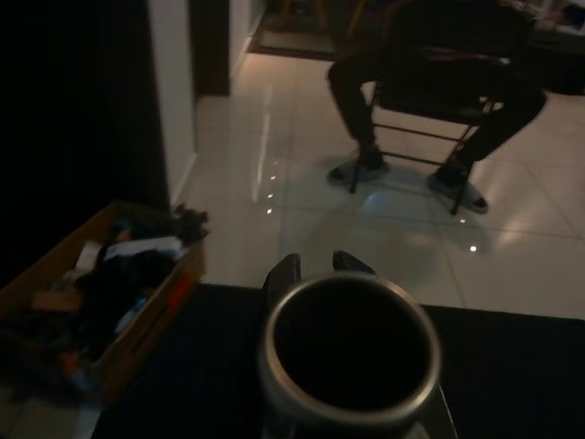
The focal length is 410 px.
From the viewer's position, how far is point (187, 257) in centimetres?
89.6

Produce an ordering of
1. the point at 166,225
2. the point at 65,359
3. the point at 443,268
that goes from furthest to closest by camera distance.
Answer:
1. the point at 443,268
2. the point at 166,225
3. the point at 65,359

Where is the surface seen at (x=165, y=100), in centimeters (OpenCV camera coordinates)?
(-31.5, -29.6, 102.1)

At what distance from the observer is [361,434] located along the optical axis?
0.075m

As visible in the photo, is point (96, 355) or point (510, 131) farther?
point (510, 131)

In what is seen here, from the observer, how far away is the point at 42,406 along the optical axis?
30.47 inches

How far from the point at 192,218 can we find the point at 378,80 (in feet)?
2.470

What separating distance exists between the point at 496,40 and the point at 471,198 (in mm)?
495

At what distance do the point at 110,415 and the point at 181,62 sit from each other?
87.8 centimetres

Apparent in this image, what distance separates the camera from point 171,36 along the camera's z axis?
1.027 m

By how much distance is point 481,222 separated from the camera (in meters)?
1.348

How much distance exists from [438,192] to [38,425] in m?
1.306

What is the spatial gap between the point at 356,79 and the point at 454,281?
0.668 m

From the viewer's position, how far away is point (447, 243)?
1251 millimetres

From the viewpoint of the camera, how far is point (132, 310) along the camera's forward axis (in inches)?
32.41

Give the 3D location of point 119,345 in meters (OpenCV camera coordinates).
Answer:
(-0.314, 0.228, 0.732)

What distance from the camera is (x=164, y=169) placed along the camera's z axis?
1.060 metres

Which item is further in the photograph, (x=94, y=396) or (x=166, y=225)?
(x=166, y=225)

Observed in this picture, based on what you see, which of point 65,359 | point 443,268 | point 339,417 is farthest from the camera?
point 443,268

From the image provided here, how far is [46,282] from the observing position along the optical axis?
867mm

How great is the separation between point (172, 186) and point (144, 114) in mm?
246

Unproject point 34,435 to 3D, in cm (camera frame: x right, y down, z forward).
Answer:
(-47.7, 40.0, 73.8)
